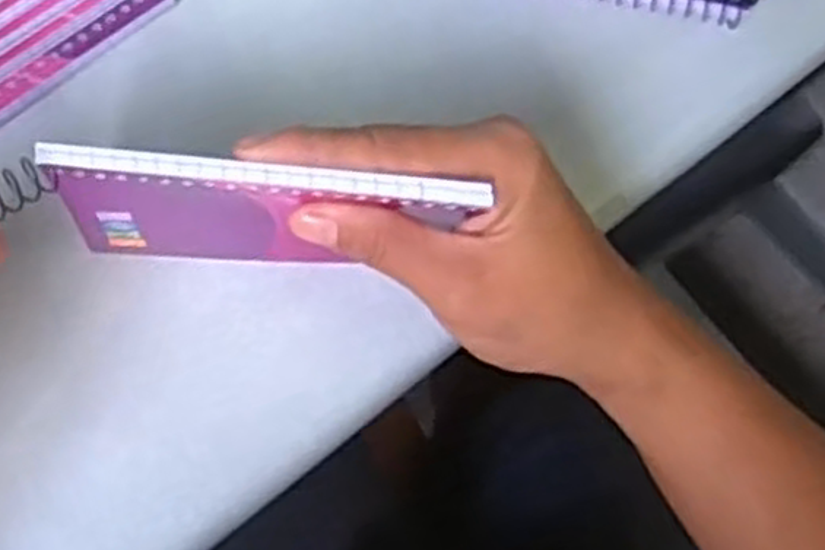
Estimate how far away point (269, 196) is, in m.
0.323
